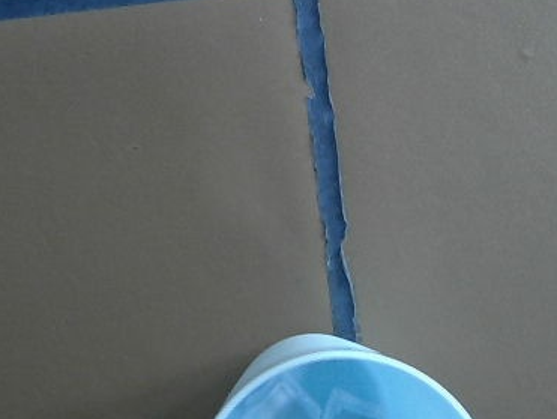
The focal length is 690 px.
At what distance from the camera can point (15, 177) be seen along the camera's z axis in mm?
251

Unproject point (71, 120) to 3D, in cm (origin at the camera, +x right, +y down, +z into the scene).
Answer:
(-7.6, -3.2, 25.2)

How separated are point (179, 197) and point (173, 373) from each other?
6.4 cm

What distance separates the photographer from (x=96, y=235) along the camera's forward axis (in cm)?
25.2

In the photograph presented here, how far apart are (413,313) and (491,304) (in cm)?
2.9

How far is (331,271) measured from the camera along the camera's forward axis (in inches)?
10.11

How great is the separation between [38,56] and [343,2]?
4.50 inches

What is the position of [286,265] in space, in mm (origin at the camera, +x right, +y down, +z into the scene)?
(3, 20, 256)

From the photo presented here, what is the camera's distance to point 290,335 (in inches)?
10.08

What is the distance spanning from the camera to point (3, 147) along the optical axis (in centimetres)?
25.1

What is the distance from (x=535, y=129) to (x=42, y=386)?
0.669 ft

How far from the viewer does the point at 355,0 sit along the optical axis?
0.842ft

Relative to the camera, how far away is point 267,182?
255mm

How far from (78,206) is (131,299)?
0.128 ft

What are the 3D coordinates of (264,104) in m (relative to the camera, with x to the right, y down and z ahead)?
(-0.005, -0.039, 0.255)

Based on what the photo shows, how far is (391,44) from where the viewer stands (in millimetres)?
257

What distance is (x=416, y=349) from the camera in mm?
259

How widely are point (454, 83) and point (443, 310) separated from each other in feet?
0.276
